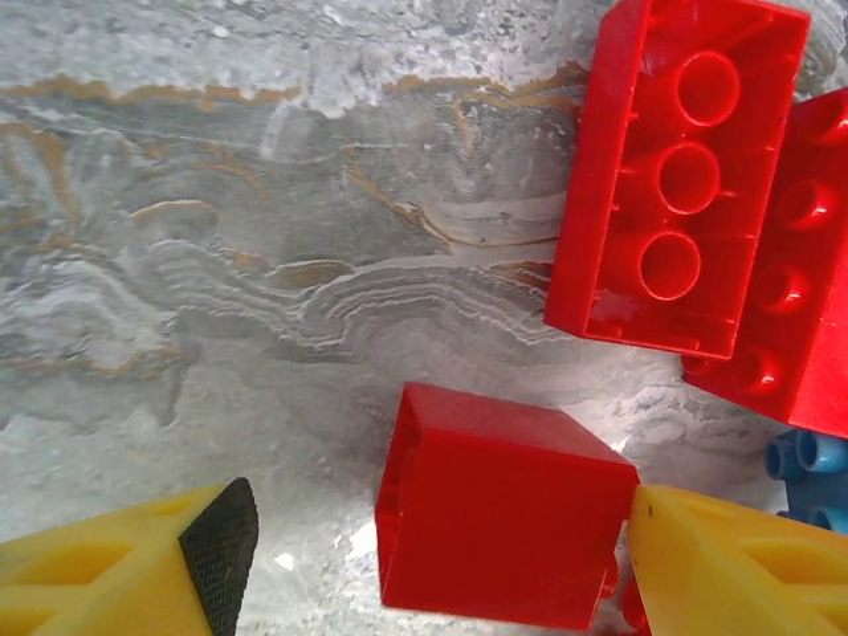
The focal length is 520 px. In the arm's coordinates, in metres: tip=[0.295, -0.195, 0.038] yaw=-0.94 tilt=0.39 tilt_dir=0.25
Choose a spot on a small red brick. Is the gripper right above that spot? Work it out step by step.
Small red brick: at (496, 509)
Going straight down, the gripper lands at: (437, 514)
Error right in the image ≈ 0.009 m
Error up in the image ≈ 0.004 m
Image right, in the arm's axes = (cos(yaw), sin(yaw)) = (cos(-0.94), sin(-0.94)) = (0.590, -0.808)
Image up, in the arm's axes = (-sin(yaw), cos(yaw)) = (0.808, 0.590)
Move = error right × image right + error up × image up = 0.009 × (0.590, -0.808) + 0.004 × (0.808, 0.590) = (0.009, -0.005) m
New position = tip + move = (0.295, -0.195) + (0.009, -0.005) = (0.304, -0.200) m
Length of the move = √(0.009² + (-0.005)²) = 0.010 m
Lined up (within 0.02 m)? 0.010 < 0.02, so yes
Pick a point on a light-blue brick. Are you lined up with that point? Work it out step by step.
Light-blue brick: at (808, 478)
Going straight down, the gripper lands at: (437, 514)
Error right in the image ≈ 0.080 m
Error up in the image ≈ -0.002 m
Image right, in the arm's axes = (cos(yaw), sin(yaw)) = (cos(-0.94), sin(-0.94)) = (0.590, -0.808)
Image up, in the arm's axes = (-sin(yaw), cos(yaw)) = (0.808, 0.590)
Move = error right × image right + error up × image up = 0.080 × (0.590, -0.808) + (-0.002) × (0.808, 0.590) = (0.046, -0.066) m
New position = tip + move = (0.295, -0.195) + (0.046, -0.066) = (0.341, -0.261) m
Length of the move = √(0.046² + (-0.066)²) = 0.080 m
Lined up (within 0.02 m)? 0.080 ≥ 0.02, so no
